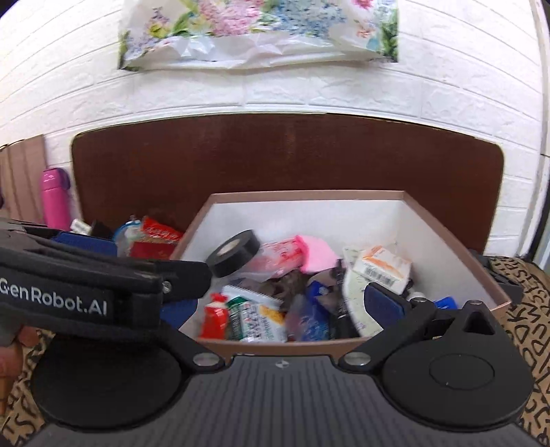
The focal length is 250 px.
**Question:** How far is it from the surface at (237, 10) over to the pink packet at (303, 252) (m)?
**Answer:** 0.363 metres

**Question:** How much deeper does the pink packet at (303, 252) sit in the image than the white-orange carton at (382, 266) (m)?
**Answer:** 0.047 metres

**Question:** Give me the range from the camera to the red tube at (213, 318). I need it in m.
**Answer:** 0.228 metres

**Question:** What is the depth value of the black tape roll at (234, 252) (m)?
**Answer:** 0.297 metres

